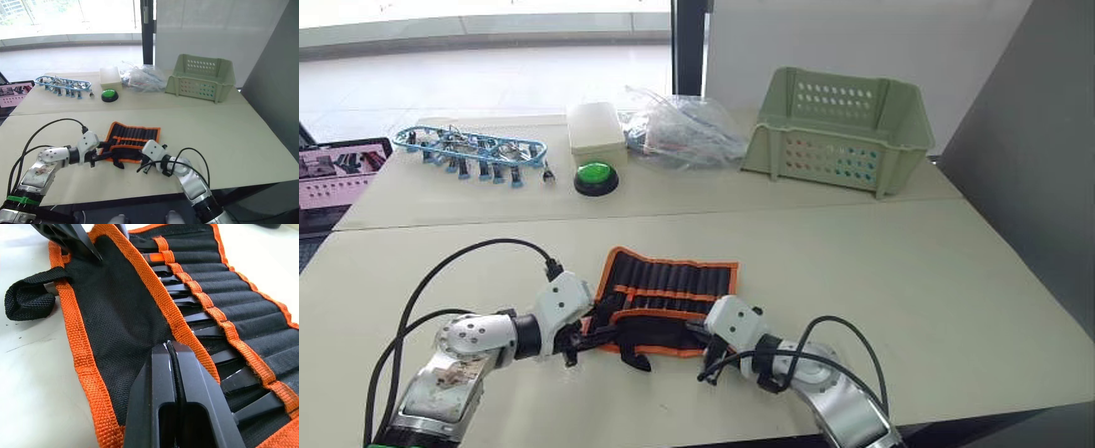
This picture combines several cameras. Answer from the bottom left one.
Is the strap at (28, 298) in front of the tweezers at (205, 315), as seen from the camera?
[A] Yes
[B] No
[A] Yes
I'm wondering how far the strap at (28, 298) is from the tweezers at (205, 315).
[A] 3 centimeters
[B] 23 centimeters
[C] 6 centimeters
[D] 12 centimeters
[D] 12 centimeters
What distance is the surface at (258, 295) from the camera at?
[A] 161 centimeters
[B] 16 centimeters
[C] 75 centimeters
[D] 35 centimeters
[B] 16 centimeters
